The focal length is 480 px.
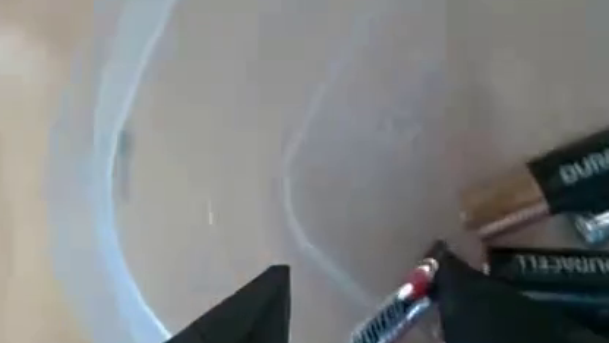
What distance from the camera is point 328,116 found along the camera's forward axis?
15.8cm

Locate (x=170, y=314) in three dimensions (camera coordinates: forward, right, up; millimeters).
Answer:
(148, -42, -45)

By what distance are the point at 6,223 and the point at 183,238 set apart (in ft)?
0.231

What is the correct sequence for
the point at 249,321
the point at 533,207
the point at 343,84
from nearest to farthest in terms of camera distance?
the point at 249,321 → the point at 533,207 → the point at 343,84

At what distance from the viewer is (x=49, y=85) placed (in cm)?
19.3

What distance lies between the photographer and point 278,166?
156 mm

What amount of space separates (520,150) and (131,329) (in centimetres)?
13.2

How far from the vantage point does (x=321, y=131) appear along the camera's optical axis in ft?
0.515

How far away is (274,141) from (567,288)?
96mm

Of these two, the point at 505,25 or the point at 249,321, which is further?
the point at 505,25

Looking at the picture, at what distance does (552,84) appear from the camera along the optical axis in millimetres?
144

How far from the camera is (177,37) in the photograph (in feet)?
0.613

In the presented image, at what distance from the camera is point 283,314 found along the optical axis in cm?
8.9

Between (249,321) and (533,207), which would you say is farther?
(533,207)

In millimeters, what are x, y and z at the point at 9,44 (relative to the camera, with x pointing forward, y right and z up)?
(206, -122, 52)

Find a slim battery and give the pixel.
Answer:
(382, 327)

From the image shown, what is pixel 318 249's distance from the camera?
0.470 feet

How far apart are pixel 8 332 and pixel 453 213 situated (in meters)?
0.149
